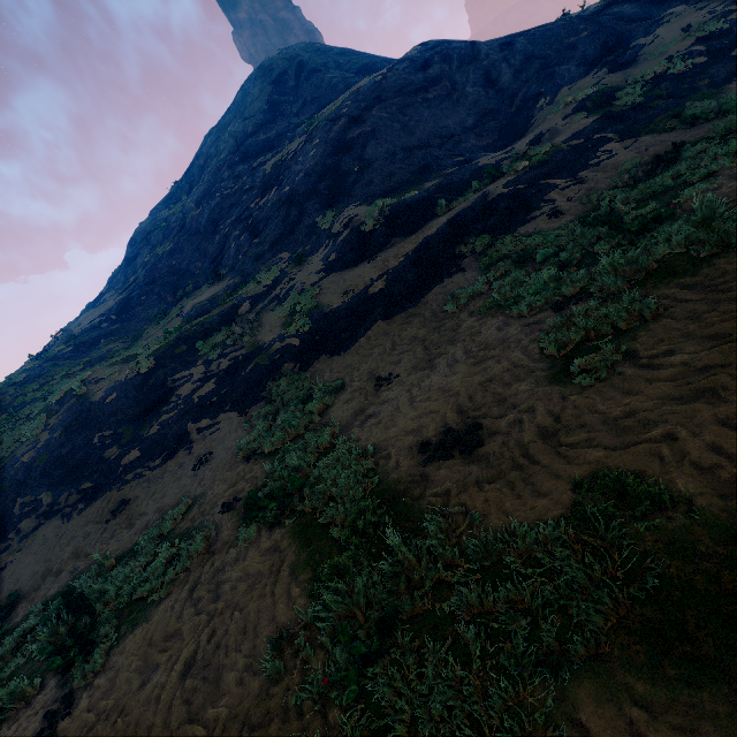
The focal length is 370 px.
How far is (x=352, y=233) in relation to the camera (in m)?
14.4

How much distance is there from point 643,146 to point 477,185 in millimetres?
4916

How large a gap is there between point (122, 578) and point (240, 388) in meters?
5.98

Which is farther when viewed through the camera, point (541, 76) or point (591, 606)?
point (541, 76)

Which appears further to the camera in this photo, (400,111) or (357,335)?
(400,111)

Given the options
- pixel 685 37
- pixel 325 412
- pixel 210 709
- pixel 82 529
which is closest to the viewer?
pixel 210 709

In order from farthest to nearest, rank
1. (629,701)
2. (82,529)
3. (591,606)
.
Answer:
(82,529)
(591,606)
(629,701)

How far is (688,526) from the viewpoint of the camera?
234 centimetres

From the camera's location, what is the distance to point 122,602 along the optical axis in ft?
19.3

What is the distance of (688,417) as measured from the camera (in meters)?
3.01

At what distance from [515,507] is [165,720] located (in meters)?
3.81

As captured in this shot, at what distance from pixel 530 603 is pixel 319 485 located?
352 centimetres

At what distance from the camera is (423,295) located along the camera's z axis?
10.6 m

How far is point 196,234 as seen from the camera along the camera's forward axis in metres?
26.2

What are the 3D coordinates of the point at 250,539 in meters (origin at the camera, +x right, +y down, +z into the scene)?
(-1.69, 2.45, 5.29)

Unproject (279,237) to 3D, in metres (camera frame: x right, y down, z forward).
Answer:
(-4.46, -6.53, 18.41)

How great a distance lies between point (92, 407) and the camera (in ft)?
46.2

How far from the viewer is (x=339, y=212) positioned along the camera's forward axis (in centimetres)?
1672

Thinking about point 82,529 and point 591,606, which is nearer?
point 591,606

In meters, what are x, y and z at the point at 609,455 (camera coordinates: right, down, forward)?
(2.03, 0.73, 3.11)

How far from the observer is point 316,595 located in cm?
368

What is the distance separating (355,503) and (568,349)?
334 cm

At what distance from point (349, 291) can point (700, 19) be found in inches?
728
